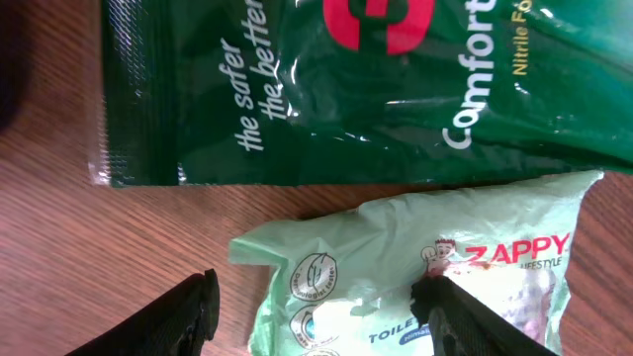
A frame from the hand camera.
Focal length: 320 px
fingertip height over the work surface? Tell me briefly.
The fingertips are 2.7 centimetres off the work surface.
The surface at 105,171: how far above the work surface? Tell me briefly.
The surface at 105,171 is 1.6 centimetres above the work surface.
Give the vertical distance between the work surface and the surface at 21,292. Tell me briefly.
Relative to the work surface, the height of the surface at 21,292 is 0.0 centimetres.
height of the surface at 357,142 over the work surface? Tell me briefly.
Relative to the work surface, the height of the surface at 357,142 is 1.5 centimetres.
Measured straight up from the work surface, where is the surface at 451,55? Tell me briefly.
Measured up from the work surface, the surface at 451,55 is at 1.7 centimetres.
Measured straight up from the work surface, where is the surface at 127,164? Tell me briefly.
The surface at 127,164 is 1.6 centimetres above the work surface.
